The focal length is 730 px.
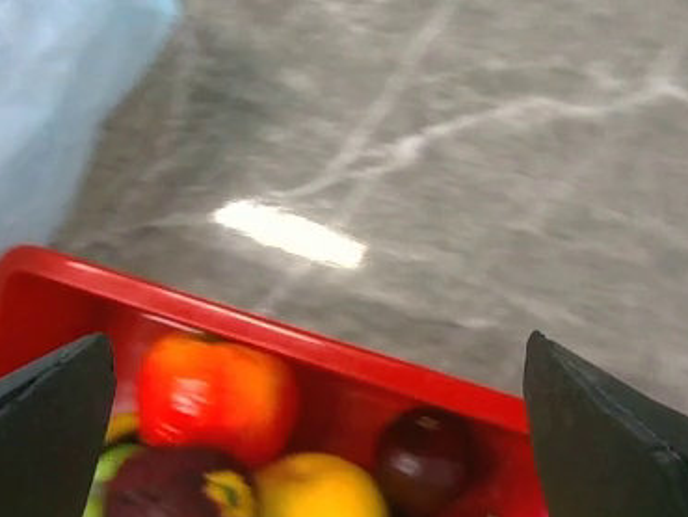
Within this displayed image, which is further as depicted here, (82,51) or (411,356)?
(411,356)

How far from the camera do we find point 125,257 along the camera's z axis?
1.414 ft

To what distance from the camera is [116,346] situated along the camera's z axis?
0.42m

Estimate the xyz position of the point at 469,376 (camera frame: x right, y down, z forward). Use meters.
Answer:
(0.066, 0.062, 0.386)

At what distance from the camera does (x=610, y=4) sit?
39.9 cm

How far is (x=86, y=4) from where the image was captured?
12.93 inches

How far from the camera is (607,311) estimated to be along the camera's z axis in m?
0.38

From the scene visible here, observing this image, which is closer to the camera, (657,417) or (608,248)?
(657,417)

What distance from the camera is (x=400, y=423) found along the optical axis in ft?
1.16

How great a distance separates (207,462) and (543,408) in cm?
19.1

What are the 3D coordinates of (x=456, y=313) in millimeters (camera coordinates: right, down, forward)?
(60, 29, 392)

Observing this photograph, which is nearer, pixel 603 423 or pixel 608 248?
pixel 603 423

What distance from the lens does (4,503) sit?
0.10 meters

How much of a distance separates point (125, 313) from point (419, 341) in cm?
16.9

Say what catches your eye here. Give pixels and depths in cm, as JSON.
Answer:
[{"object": "red tray", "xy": [346, 372], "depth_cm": 32.0}]

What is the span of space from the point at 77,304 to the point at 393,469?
197 millimetres

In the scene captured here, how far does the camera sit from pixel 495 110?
40.2cm

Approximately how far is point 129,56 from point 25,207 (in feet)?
0.32
